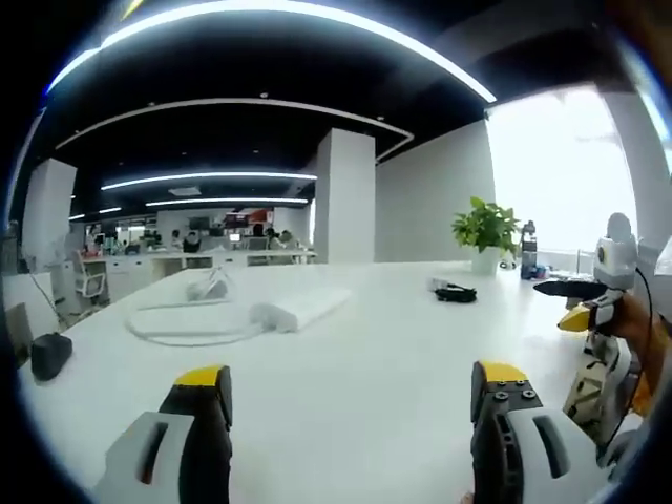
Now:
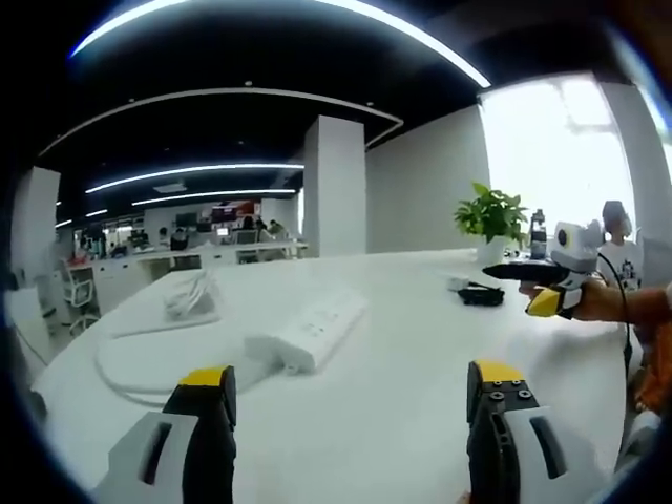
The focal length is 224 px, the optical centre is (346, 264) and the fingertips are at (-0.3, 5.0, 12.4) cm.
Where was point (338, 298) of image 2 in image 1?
[336, 295]
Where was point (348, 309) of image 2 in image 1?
[344, 304]
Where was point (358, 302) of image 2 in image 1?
[353, 299]
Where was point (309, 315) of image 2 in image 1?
[309, 307]
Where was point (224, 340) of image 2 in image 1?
[234, 317]
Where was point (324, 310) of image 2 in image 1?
[323, 304]
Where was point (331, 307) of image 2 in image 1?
[329, 301]
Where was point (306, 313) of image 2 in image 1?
[307, 305]
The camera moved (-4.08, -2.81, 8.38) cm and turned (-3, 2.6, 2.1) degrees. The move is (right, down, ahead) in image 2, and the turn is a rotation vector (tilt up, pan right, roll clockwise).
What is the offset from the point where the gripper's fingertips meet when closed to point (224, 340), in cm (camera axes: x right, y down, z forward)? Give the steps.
In image 1: (234, 317)
Lens distortion: too large to triangulate
Depth ≈ 25.6 cm
Right of the camera ≈ -16.5 cm
Down from the camera ≈ 10.2 cm
From the fingertips = (right, down, depth) - fingertips = (-16.5, 10.2, 25.6) - (-0.3, 5.0, 12.4) = (-16.2, 5.2, 13.2) cm
Between the fingers? no
